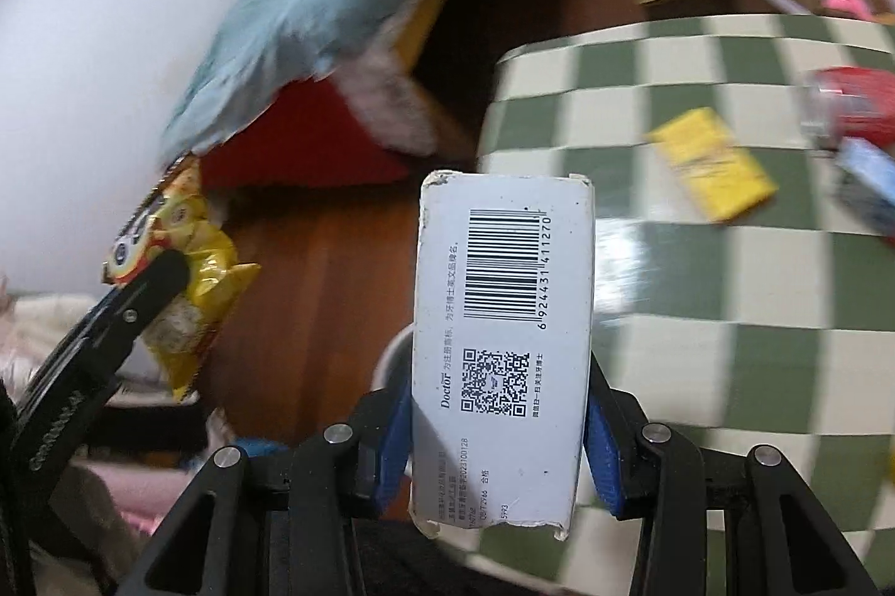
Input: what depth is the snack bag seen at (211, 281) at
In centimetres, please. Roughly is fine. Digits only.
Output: 13
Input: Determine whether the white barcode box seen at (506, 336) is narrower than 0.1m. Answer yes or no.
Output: Yes.
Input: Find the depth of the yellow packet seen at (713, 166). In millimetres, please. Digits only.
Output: 259
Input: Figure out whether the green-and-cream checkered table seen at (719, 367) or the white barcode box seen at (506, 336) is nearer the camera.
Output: white barcode box
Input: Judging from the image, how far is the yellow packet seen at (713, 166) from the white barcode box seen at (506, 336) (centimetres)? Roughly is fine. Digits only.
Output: 25
